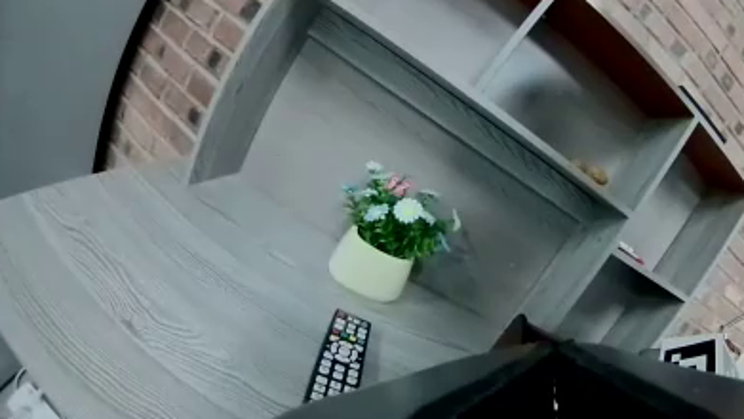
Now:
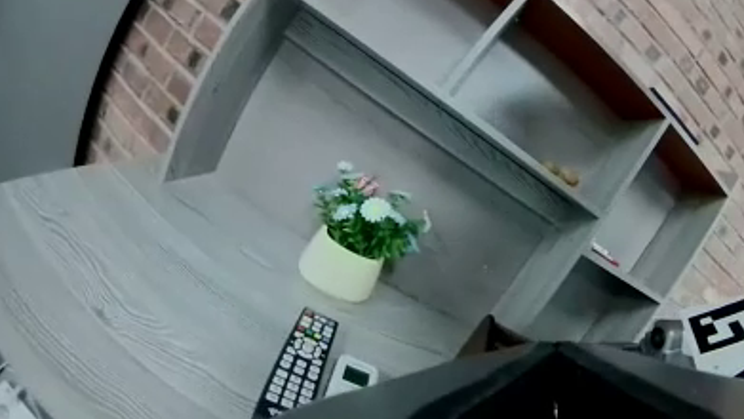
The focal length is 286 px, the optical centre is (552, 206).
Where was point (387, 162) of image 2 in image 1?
[415, 161]
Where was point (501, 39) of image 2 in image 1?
[529, 36]
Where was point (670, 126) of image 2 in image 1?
[699, 124]
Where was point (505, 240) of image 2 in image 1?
[532, 239]
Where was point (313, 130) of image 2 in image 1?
[339, 130]
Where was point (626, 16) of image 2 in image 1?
[652, 11]
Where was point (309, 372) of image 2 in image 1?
[348, 376]
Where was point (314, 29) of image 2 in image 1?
[339, 27]
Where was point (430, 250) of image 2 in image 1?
[459, 249]
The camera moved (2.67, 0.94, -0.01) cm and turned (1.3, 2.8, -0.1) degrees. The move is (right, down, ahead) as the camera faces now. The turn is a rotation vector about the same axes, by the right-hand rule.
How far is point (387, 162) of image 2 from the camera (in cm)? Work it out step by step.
Match in image 1: (415, 161)
Lens distortion: too large to triangulate
Estimated depth ≈ 45.2 cm
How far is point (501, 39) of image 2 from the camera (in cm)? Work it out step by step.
Match in image 1: (529, 36)
Lens distortion: too large to triangulate
Estimated depth ≈ 47.3 cm
